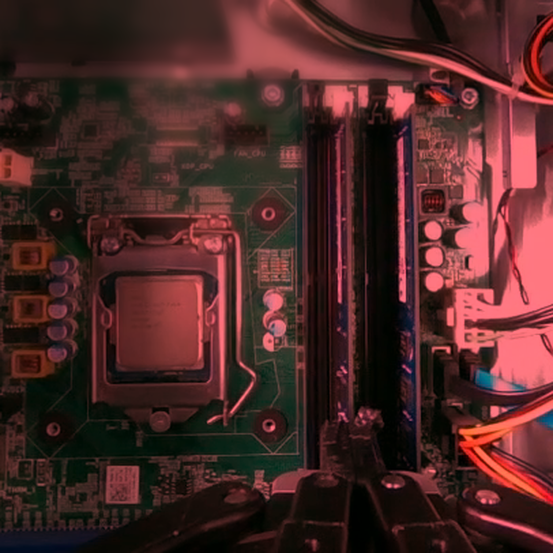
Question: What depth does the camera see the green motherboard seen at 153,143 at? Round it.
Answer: 0.19 m

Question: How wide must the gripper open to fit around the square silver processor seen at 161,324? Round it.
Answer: 0.03 m

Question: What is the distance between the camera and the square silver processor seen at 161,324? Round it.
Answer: 0.19 m

